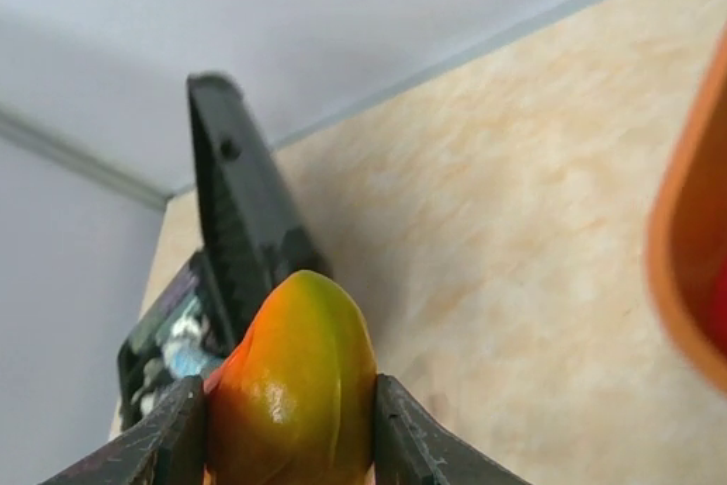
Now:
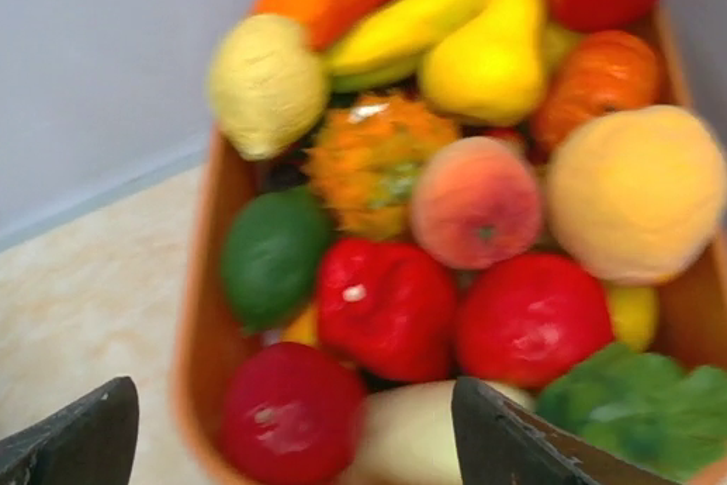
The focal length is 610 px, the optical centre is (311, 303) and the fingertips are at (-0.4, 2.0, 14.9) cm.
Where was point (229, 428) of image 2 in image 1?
[724, 292]
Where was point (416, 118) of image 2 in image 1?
out of view
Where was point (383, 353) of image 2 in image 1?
out of view
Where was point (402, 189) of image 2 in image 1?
out of view
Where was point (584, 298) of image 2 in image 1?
out of view
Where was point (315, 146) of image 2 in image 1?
out of view
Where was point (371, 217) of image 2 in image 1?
out of view
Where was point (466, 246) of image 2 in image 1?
out of view
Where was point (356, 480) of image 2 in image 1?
out of view
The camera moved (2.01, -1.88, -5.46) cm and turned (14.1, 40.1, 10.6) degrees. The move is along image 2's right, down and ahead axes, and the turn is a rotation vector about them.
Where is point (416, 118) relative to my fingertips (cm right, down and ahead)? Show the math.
In image 1: out of view, so can't triangulate
Depth: about 35.7 cm
Right of the camera = (x - centre x) * depth / focal length = (416 - 311) * 35.7 / 610 = 6.1 cm
Down from the camera = (y - centre y) * depth / focal length = (118 - 303) * 35.7 / 610 = -10.8 cm
Offset = (right, down, depth) - fingertips = (6.1, -10.8, 35.7) - (-0.4, 2.0, 14.9) = (6.5, -12.8, 20.8) cm
If I closed now, would that point be between the fingertips? no
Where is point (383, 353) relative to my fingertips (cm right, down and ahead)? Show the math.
In image 1: out of view, so can't triangulate
Depth: about 30.4 cm
Right of the camera = (x - centre x) * depth / focal length = (383 - 311) * 30.4 / 610 = 3.6 cm
Down from the camera = (y - centre y) * depth / focal length = (353 - 303) * 30.4 / 610 = 2.5 cm
Offset = (right, down, depth) - fingertips = (3.6, 2.5, 30.4) - (-0.4, 2.0, 14.9) = (4.0, 0.5, 15.5) cm
If I closed now, would that point be between the fingertips? no
